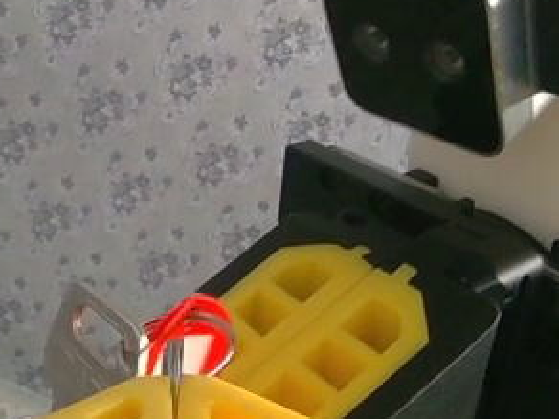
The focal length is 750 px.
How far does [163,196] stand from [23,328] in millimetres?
222

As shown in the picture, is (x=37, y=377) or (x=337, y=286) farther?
(x=37, y=377)

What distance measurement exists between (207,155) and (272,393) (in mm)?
551

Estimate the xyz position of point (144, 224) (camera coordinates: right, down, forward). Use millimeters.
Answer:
(-130, 15, 717)

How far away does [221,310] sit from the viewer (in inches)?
5.20

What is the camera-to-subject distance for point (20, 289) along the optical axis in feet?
2.459

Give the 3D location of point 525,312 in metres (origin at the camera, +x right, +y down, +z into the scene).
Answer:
(0.050, 0.021, 0.166)

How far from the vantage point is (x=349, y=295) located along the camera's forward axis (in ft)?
0.506

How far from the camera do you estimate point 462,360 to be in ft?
0.467

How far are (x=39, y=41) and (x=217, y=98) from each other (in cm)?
16.4

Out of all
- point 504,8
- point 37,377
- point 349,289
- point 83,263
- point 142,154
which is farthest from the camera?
point 37,377

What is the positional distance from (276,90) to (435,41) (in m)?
0.516

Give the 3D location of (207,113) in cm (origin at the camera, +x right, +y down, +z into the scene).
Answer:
(-6.4, -8.5, 66.3)

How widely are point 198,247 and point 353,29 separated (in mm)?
585

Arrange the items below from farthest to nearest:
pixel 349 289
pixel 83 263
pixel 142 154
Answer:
pixel 83 263 > pixel 142 154 > pixel 349 289

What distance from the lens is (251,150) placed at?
0.684 m

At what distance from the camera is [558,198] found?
0.173 meters

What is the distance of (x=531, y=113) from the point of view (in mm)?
154

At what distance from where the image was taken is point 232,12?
2.031 feet

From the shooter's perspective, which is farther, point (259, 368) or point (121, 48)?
point (121, 48)

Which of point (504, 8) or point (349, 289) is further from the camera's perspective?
point (349, 289)

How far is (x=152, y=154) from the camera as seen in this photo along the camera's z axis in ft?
2.233

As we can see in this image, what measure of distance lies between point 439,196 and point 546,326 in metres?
0.036
